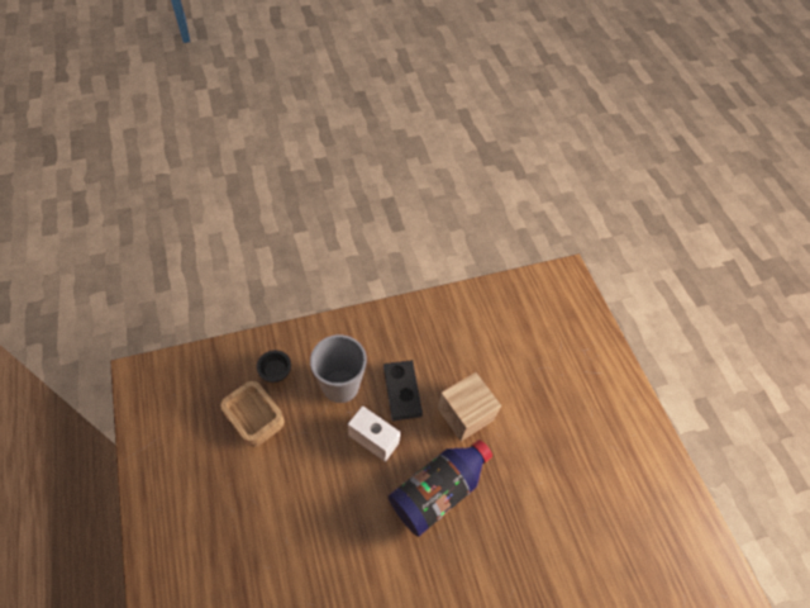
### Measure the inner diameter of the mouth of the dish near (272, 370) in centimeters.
4.0

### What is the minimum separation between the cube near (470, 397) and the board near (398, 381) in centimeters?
2.5

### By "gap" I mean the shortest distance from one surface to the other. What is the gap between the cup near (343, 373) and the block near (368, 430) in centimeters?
2.7

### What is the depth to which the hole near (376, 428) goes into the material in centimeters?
1.7

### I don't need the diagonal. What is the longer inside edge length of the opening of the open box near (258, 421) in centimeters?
6.2

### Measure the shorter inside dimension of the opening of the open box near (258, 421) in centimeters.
4.6

